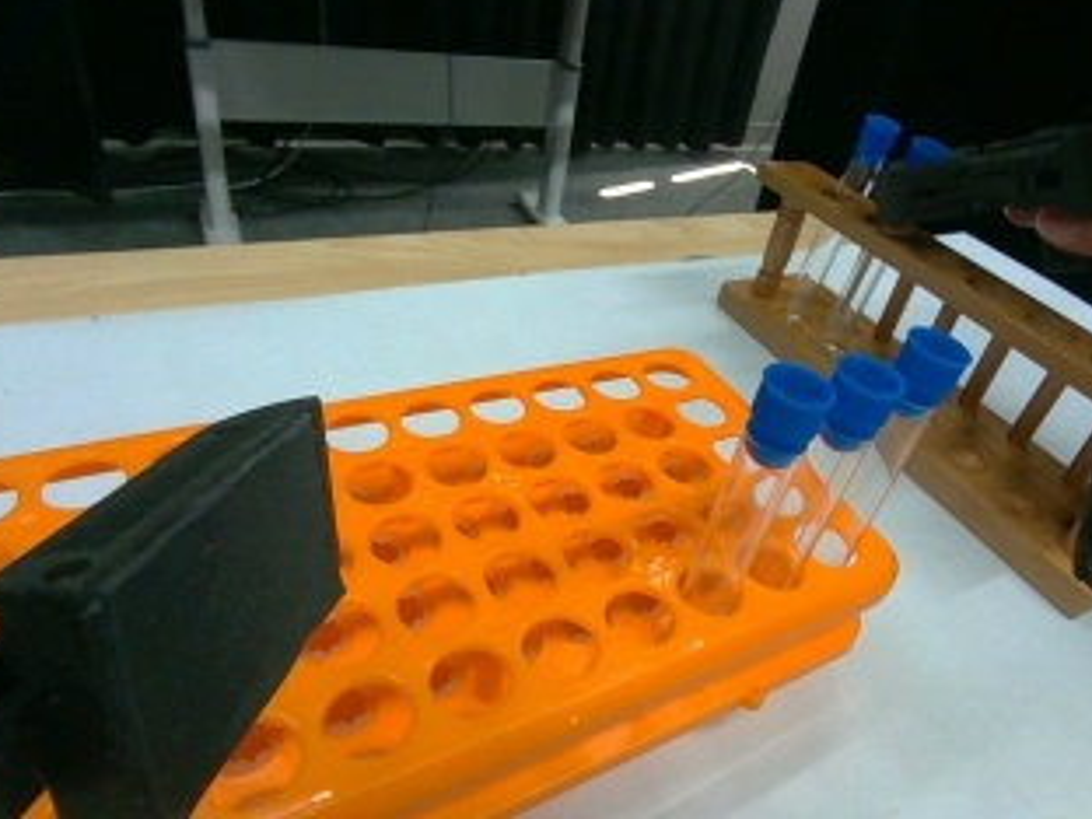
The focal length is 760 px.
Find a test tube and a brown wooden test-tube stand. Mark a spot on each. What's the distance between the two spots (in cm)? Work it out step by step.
Test tube: pixel (796, 393), depth ≈ 16.7 cm
Brown wooden test-tube stand: pixel (981, 467), depth ≈ 33.7 cm
Gap across the image ≈ 12.3 cm
Depth gap = 33.7 − 16.7 = 17.0 cm
Distance = √(gap across the image² + depth gap²) = √(12.3² + 17.0²) = 21.0 cm
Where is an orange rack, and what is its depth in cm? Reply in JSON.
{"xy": [512, 656], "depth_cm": 17.4}
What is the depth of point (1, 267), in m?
0.368
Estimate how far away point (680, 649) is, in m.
0.185
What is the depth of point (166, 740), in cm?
6.1
